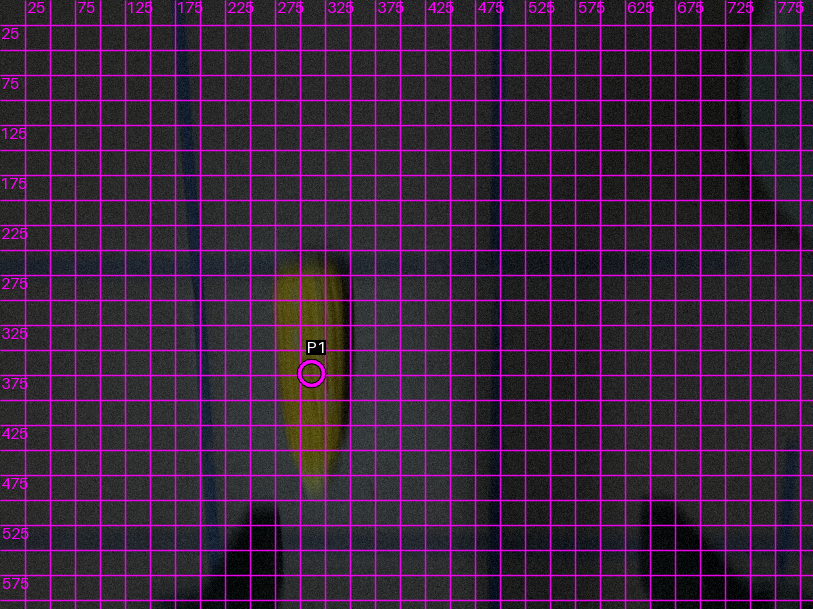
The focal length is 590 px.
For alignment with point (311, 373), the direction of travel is left.
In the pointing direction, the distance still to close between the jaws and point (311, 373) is 0.273 m.
